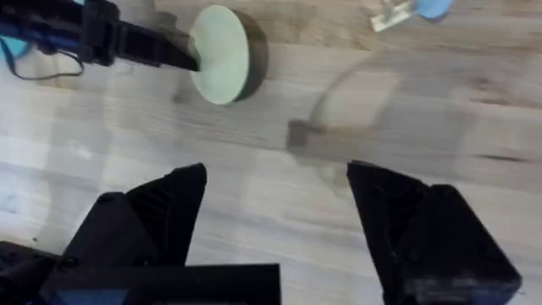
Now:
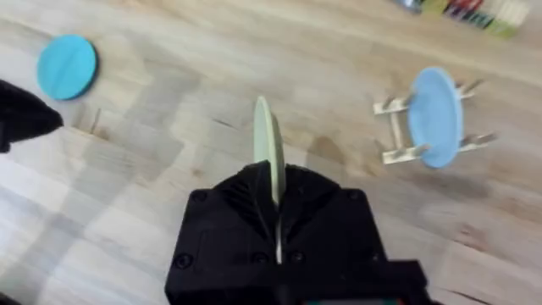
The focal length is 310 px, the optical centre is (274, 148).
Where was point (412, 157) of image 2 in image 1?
[407, 14]
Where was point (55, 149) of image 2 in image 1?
[31, 112]
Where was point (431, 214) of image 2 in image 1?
[439, 78]
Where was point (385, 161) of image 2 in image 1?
[376, 28]
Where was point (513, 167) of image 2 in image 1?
out of view
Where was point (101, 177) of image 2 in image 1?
[85, 129]
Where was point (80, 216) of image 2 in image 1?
[81, 171]
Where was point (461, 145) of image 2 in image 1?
out of view
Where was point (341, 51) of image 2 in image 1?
out of view
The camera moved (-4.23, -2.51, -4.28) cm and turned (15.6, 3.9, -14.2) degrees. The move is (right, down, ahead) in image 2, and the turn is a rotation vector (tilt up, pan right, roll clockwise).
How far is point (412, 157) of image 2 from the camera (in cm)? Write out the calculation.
In image 1: (407, 14)
Lens distortion: small
Without the rotation = (407, 14) rotated by (-15.6, -3.9, 14.2) degrees = (392, 137)
Disparity in x = 392 − 412 = -20 px
Pixels from centre = 392 − 274 = 118 px
Depth = (focal length × move right − pixels from centre × move ahead) / disparity = (310 × (-4.23) − 118 × (-4.28)) / (-20) = (-1311.3 − (-505.04)) / (-20) = -806.26 / (-20) = 40.3 cm
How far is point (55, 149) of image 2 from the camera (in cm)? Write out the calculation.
In image 1: (31, 112)
Lens distortion: small
Without the rotation = (31, 112) rotated by (-15.6, -3.9, 14.2) degrees = (8, 133)
Disparity in x = 8 − 55 = -47 px
Pixels from centre = 8 − 274 = -266 px
Depth = (focal length × move right − pixels from centre × move ahead) / disparity = (310 × (-4.23) − (-266) × (-4.28)) / (-47) = (-1311.3 − 1138.48) / (-47) = -2449.78 / (-47) = 52.1 cm
